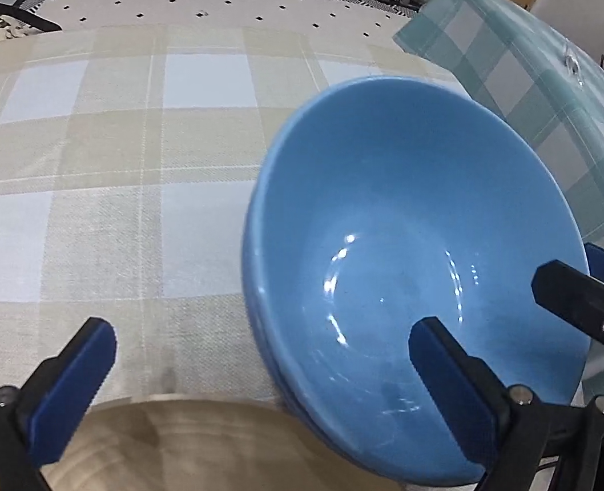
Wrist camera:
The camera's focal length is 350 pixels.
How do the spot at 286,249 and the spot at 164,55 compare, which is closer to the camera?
The spot at 286,249
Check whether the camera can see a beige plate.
Yes
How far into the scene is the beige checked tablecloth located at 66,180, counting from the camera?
19.1 centimeters
